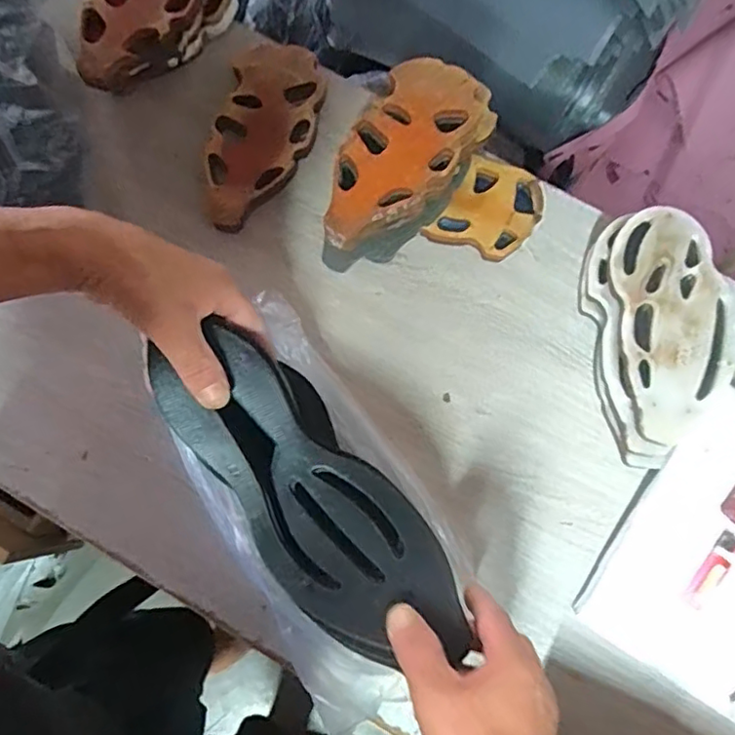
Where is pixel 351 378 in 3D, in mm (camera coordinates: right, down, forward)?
(-17, 12, 652)

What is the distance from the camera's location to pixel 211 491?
560 millimetres

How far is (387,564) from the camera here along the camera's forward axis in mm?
417

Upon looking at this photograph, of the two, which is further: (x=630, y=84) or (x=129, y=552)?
(x=630, y=84)

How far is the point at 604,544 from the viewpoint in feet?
1.980

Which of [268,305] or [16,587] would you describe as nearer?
[268,305]

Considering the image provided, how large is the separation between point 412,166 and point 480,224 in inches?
4.48

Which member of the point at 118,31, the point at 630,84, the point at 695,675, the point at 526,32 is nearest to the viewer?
the point at 695,675

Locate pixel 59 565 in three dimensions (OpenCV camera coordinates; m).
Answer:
(-0.589, 0.380, 1.151)

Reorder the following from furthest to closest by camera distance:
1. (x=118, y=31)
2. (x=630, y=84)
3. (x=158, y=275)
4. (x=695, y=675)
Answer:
(x=630, y=84), (x=118, y=31), (x=695, y=675), (x=158, y=275)

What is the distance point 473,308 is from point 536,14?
675 mm

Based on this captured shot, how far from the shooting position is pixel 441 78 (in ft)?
1.917

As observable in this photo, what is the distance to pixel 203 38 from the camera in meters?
0.701

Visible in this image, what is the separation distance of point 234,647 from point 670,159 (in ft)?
4.433

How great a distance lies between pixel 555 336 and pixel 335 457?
0.325 m

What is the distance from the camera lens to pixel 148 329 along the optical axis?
15.33 inches

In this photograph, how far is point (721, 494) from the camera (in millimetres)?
604

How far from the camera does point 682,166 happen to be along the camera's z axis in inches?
51.85

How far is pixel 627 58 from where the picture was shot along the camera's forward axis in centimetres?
111.3

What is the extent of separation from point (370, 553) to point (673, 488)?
0.352 m

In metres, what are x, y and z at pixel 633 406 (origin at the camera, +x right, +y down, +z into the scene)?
(0.252, 0.037, 0.581)

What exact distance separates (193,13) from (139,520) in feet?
1.764

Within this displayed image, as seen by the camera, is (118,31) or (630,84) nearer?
(118,31)
